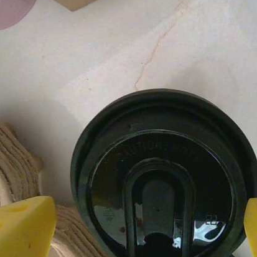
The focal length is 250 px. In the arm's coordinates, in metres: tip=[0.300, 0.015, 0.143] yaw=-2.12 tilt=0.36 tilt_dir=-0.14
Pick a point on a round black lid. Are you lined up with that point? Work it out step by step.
Round black lid: pixel (163, 184)
Going straight down, the gripper lands at: (152, 203)
Gap right in the picture ~ 0.005 m
Gap up in the picture ~ 0.008 m
Picture right, in the arm's axes = (cos(yaw), sin(yaw)) = (cos(-2.12), sin(-2.12)) = (-0.522, -0.853)
Picture up, in the arm's axes = (-sin(yaw), cos(yaw)) = (0.853, -0.522)
Move = gap right * picture right + gap up * picture up = 0.005 * (-0.522, -0.853) + 0.008 * (0.853, -0.522) = (0.004, -0.008) m
New position = tip + move = (0.300, 0.015) + (0.004, -0.008) = (0.304, 0.007) m
Length of the move = sqrt(0.004**2 + (-0.008)**2) = 0.009 m
Lined up (within 0.02 m)? 0.009 < 0.02, so yes
